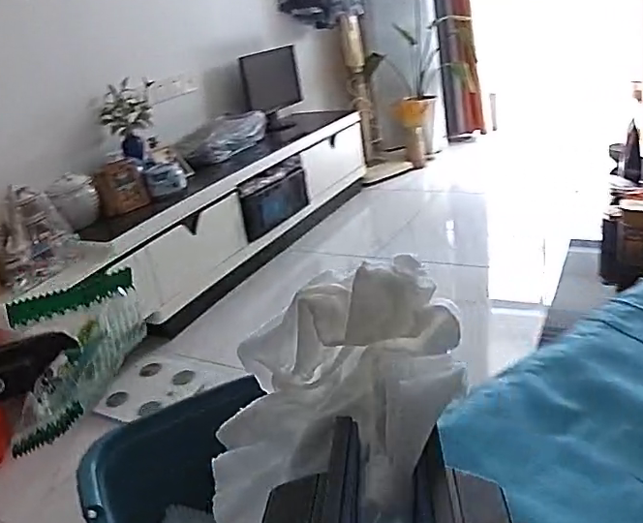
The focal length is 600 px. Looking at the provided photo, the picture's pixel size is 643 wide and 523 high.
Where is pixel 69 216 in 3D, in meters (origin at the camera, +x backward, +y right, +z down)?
(-1.838, -0.834, -0.153)

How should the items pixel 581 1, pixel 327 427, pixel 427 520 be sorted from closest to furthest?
pixel 427 520 → pixel 327 427 → pixel 581 1

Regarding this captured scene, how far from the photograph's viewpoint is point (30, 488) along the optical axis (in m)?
1.35

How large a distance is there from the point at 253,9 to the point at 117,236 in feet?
5.57

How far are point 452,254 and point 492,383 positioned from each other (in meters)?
2.07

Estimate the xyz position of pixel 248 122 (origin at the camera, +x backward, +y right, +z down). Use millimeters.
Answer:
(-2627, -335, -626)

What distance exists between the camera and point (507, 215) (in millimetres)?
2683

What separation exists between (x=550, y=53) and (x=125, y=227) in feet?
10.64

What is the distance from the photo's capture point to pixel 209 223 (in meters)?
2.15

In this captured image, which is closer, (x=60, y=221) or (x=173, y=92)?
(x=60, y=221)

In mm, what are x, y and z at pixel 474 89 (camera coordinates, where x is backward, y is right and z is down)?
(-3818, 1011, -1172)

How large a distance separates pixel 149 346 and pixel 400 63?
245.8 cm

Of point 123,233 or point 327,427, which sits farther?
point 123,233

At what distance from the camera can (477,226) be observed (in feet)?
8.54

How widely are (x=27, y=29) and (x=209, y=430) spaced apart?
1862 mm

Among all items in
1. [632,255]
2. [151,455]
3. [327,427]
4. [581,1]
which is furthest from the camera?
[581,1]

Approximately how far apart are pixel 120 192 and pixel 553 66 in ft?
10.38

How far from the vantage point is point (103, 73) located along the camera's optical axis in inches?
83.05

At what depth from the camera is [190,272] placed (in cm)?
207.3

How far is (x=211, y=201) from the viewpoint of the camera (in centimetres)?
215.4

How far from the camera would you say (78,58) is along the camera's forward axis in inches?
78.43

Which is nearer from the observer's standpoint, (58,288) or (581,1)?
(58,288)

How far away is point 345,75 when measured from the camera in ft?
11.76
